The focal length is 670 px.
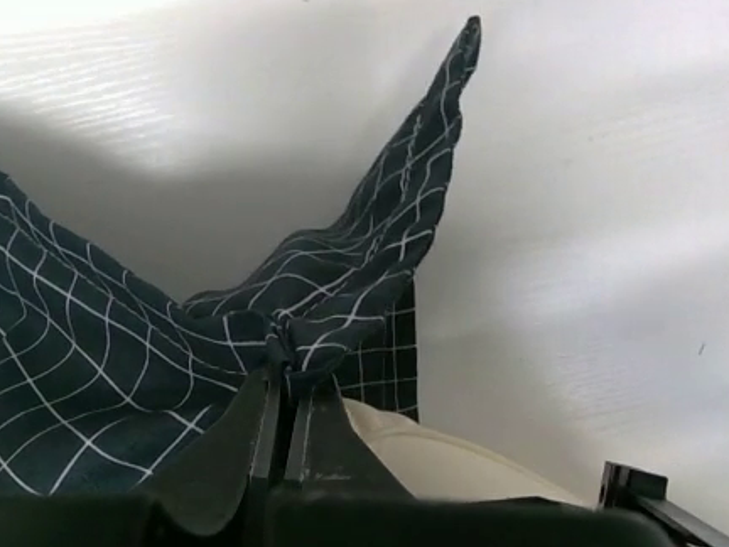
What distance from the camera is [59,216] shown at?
0.274 m

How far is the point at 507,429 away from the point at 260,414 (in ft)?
0.802

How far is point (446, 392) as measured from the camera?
12.69 inches

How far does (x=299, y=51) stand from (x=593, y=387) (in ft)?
0.707

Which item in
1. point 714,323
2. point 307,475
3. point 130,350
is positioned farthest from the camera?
point 714,323

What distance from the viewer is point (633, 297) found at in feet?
1.106

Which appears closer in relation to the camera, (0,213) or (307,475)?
(307,475)

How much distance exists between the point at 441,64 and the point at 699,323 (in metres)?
0.186

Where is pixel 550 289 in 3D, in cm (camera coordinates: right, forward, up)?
(9.0, 32.7, -0.8)

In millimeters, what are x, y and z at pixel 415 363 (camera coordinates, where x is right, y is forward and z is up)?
(24, 313, -43)

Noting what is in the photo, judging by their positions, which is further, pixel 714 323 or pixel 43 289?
pixel 714 323

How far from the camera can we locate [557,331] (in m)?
0.331

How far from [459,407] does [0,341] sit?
0.208m

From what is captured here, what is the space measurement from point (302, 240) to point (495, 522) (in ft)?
0.814

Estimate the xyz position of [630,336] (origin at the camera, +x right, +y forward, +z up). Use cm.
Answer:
(13.3, 34.0, -3.2)

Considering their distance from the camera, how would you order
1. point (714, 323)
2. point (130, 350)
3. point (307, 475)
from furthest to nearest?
point (714, 323) → point (130, 350) → point (307, 475)

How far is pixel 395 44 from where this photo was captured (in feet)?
0.960

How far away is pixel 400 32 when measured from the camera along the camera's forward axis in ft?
0.959

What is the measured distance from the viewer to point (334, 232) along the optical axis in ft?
0.922

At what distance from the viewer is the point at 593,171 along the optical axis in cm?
32.1

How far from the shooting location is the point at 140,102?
0.273 m

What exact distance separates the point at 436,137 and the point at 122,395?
166mm

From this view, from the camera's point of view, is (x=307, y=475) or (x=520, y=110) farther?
(x=520, y=110)
